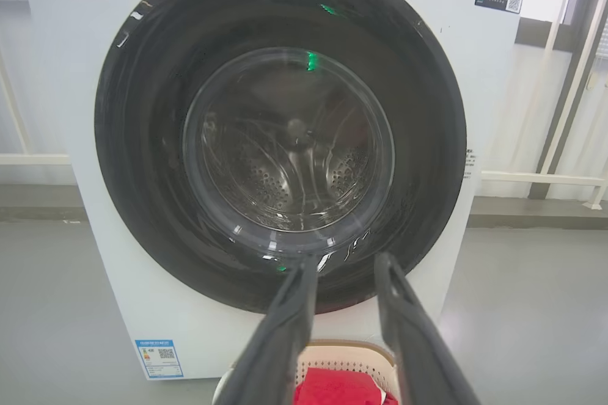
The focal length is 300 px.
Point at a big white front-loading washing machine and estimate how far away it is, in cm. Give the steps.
Pixel: (275, 124)
Edge pixels: (80, 189), (474, 189)
Apparent size = 474 - 80 = 394 px
Physical size ~ 57.5 cm
Depth = focal length * physical size / apparent size = 300 * 57.5 / 394 = 43.8 cm
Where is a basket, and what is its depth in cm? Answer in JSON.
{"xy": [332, 355], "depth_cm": 53.8}
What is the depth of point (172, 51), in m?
0.327
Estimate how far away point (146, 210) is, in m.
0.393
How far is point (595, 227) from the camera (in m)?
1.421
